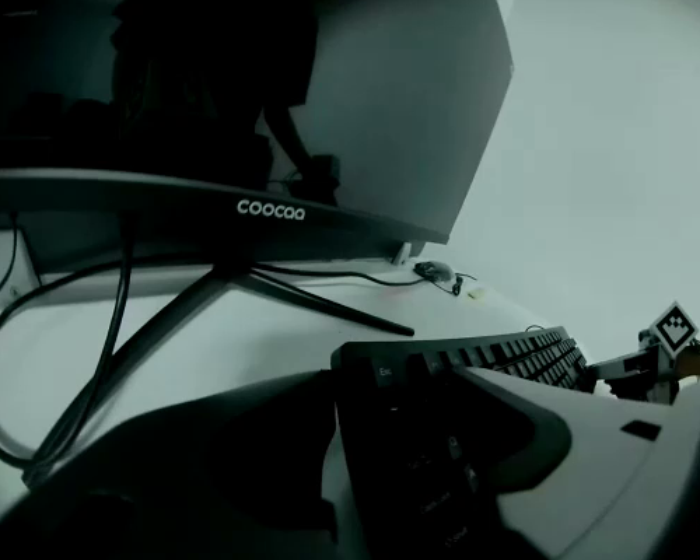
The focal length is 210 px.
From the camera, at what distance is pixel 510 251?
0.582 metres

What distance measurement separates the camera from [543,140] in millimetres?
435

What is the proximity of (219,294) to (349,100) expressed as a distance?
0.676ft

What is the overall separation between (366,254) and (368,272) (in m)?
0.052

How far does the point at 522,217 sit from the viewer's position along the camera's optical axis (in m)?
0.537

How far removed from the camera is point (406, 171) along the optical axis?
7.38 inches

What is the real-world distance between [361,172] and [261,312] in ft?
0.520

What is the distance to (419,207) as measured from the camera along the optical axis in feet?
0.772

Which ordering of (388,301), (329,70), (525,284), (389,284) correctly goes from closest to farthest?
(329,70) → (388,301) → (389,284) → (525,284)

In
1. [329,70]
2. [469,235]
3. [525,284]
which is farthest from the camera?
[469,235]

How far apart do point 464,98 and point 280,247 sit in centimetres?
29.4

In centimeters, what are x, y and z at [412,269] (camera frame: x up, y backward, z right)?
(2.4, -49.1, 14.9)

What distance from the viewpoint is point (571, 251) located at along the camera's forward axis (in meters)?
0.441

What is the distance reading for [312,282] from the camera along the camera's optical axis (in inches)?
11.15

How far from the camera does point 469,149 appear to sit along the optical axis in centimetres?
24.1

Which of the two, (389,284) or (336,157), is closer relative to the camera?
(336,157)

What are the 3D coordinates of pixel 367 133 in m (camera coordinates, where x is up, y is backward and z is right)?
(0.109, -0.138, 0.009)

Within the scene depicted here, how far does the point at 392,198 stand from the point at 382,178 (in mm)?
28

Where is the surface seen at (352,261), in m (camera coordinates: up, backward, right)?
(0.035, -0.393, 0.003)

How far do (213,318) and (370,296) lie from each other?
197 millimetres

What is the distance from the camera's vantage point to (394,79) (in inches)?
4.70

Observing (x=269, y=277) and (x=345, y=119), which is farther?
(x=269, y=277)

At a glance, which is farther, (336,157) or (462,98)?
(462,98)
